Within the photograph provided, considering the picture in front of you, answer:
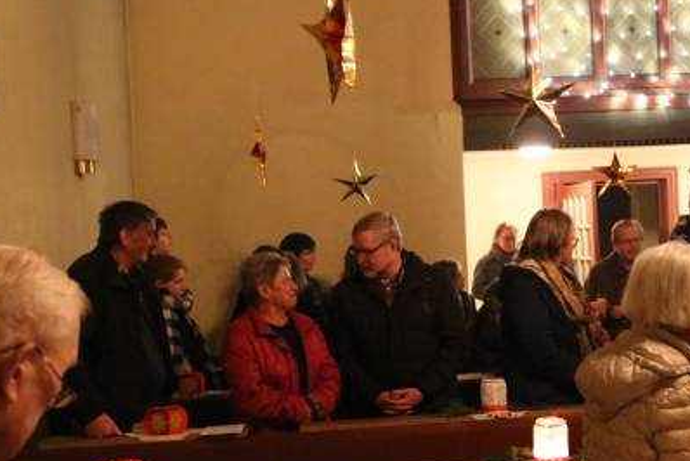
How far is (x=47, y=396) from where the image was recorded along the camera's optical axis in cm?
176

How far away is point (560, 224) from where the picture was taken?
17.9 ft

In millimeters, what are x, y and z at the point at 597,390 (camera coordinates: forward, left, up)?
(3044, -690, -439)

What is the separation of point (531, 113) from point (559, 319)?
13.7ft

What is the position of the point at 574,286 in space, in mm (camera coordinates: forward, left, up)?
(5535, -1138, -278)

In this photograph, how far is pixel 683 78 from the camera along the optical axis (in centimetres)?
1042

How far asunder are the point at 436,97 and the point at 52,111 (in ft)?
13.9

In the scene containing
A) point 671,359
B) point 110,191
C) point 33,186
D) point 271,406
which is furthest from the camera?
point 110,191

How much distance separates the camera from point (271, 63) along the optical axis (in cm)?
1021

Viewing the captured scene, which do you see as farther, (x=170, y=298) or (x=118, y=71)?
(x=118, y=71)

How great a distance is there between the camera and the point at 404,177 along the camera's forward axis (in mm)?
10245

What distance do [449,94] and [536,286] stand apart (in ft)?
16.8

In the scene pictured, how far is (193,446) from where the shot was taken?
5.06m

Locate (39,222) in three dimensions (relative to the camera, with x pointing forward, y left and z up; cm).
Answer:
(646, 171, 4)

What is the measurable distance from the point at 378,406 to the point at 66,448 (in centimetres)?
158

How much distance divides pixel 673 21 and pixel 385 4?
271 centimetres

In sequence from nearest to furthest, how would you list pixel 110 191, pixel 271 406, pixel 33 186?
pixel 271 406
pixel 33 186
pixel 110 191

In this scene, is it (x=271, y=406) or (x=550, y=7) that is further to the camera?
(x=550, y=7)

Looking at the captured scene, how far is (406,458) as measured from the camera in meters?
5.24

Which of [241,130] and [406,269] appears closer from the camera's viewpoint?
[406,269]

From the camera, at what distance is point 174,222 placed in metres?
10.2

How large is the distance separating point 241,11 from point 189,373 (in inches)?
172

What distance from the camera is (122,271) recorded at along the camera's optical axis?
5.48 meters
